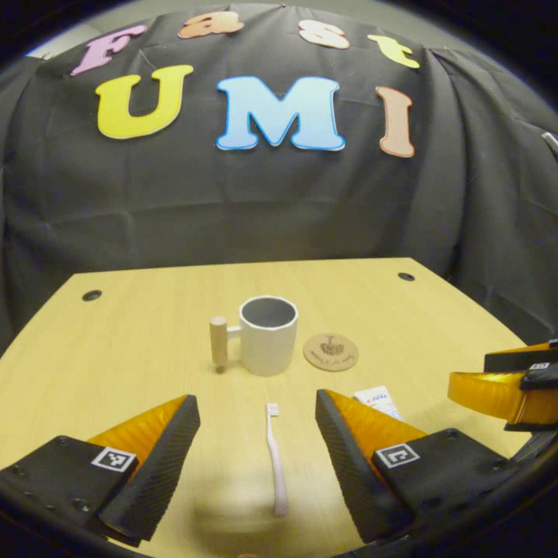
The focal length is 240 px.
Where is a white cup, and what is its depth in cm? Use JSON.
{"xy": [267, 312], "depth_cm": 37.6}
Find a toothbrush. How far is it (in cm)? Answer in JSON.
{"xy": [270, 405], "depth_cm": 29.3}
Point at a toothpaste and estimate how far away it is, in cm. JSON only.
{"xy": [374, 396], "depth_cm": 27.4}
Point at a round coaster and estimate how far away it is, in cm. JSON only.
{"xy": [329, 349], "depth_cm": 38.5}
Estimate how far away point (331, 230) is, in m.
0.770
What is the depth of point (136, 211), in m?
0.697
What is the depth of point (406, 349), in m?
0.375
